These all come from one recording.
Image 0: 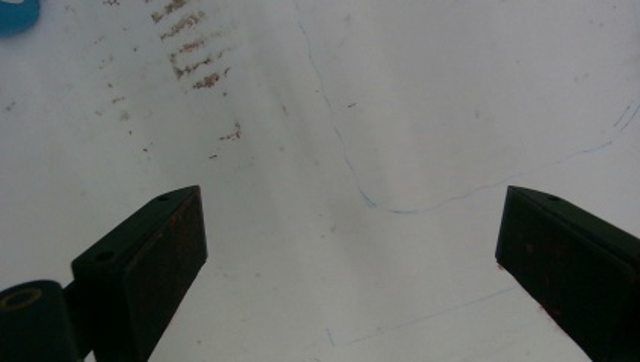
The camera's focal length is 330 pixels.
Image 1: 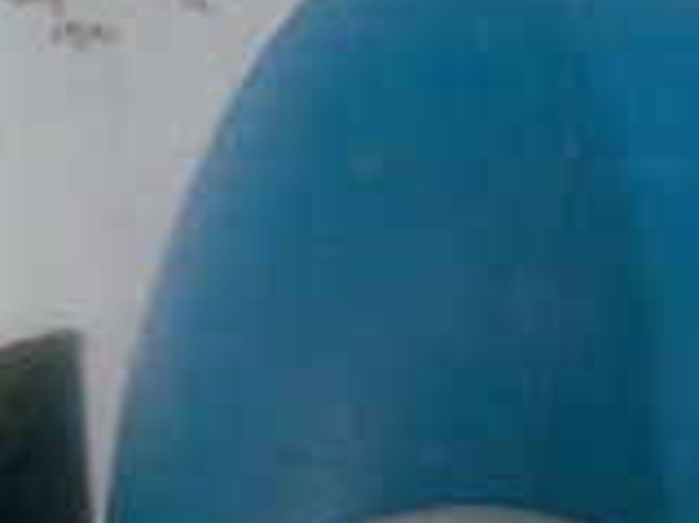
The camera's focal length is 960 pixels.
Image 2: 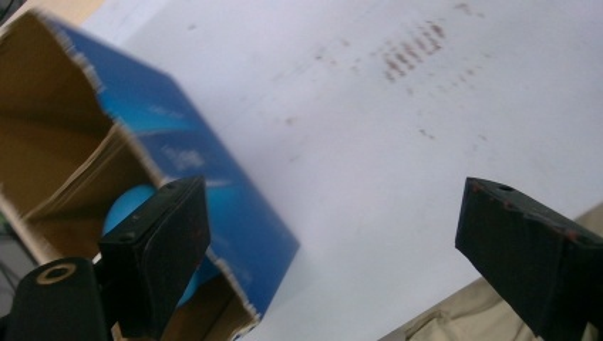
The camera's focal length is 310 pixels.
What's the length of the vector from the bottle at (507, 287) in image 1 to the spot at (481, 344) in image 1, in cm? About 0.5 centimeters apart.
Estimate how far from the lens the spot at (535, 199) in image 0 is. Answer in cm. I'd estimate 8.2 centimeters.
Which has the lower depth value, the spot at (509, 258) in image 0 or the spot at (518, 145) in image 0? The spot at (509, 258) in image 0 is nearer.
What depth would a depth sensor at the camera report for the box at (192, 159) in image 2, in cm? I'd estimate 27.3 centimeters.
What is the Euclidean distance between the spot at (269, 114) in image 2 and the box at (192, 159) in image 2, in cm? It comes to 11.5 centimeters.
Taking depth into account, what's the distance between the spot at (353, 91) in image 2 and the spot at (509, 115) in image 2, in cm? Around 16.8 centimeters.
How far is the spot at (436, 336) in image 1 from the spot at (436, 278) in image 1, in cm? I'd say 0.4 centimeters.
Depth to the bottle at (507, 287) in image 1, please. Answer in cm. 7.4 centimeters.
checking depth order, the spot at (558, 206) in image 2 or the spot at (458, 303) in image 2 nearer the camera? That's the spot at (558, 206) in image 2.
